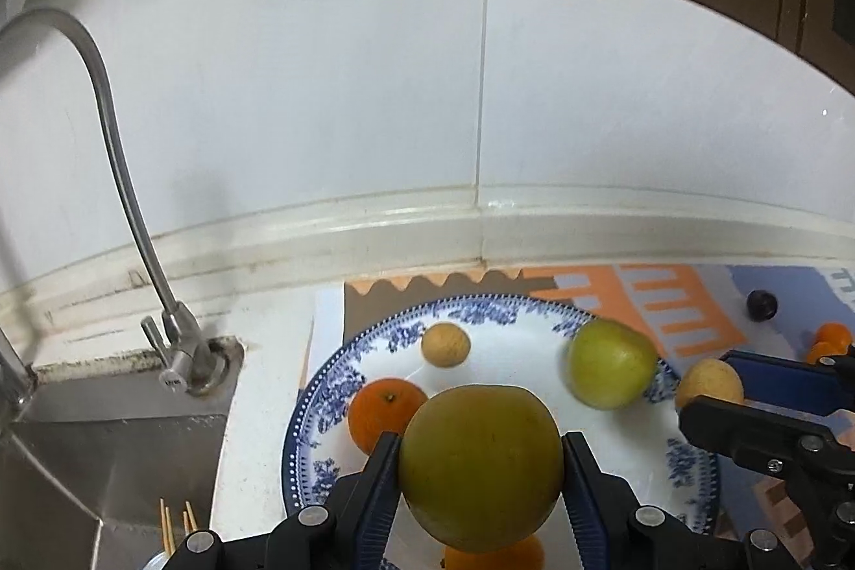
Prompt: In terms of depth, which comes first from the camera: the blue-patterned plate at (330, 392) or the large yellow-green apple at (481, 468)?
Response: I'd say the large yellow-green apple.

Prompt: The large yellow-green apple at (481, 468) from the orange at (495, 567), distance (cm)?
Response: Around 6.4 cm, point to point.

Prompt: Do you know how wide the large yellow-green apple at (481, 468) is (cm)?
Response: Somewhere near 4.3 cm.

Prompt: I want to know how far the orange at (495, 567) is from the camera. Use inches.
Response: It's 5.0 in away.

